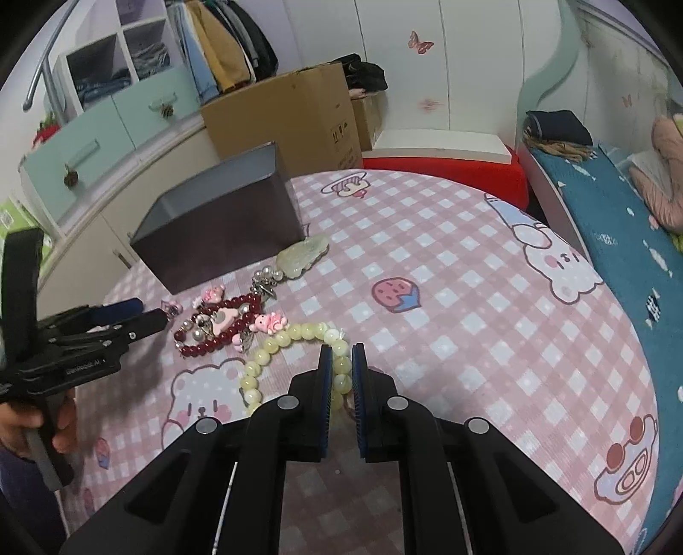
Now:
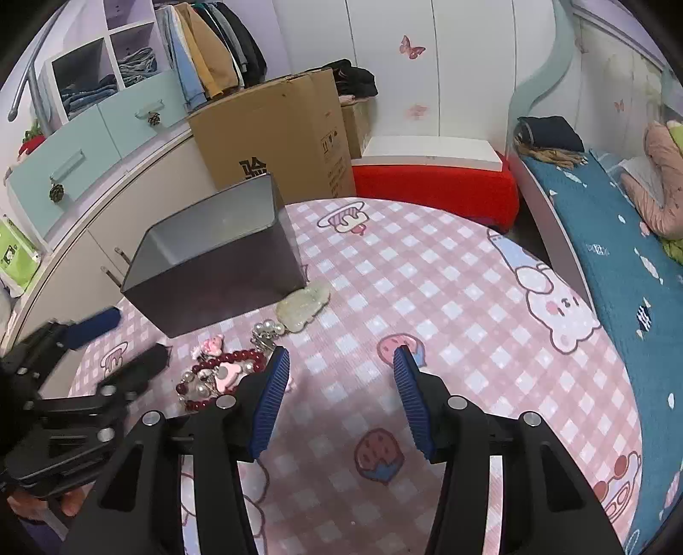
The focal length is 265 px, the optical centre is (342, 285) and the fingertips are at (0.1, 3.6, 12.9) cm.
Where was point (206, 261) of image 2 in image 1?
[207, 211]
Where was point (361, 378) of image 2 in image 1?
[355, 318]
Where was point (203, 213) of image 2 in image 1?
[209, 178]
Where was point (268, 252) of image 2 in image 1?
[268, 203]
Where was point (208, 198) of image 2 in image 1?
[214, 167]
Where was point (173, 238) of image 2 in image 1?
[178, 199]
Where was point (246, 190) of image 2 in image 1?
[251, 157]
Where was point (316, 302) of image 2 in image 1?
[315, 251]
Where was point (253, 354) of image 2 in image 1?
[251, 297]
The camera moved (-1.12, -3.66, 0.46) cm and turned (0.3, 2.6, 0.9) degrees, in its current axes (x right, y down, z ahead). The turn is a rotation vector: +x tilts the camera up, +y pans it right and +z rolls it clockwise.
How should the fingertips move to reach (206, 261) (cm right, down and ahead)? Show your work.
In image 1: (207, 211)
Lens distortion: too large to triangulate
Estimated depth ≈ 16.4 cm
Right of the camera ≈ -9.3 cm
Down from the camera ≈ -1.7 cm
From the fingertips = (right, down, depth) − fingertips = (-9.3, -1.7, 16.4) − (0.1, 3.6, 12.9) = (-9.4, -5.3, 3.5) cm
Would the fingertips close on that exact spot? no
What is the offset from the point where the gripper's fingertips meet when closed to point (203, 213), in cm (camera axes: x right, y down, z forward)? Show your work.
In image 1: (209, 178)
Lens distortion: too large to triangulate
Estimated depth ≈ 22.9 cm
Right of the camera ≈ -13.8 cm
Down from the camera ≈ -7.2 cm
From the fingertips = (right, down, depth) − fingertips = (-13.8, -7.2, 22.9) − (0.1, 3.6, 12.9) = (-13.9, -10.8, 10.0) cm
Would the fingertips close on that exact spot? no
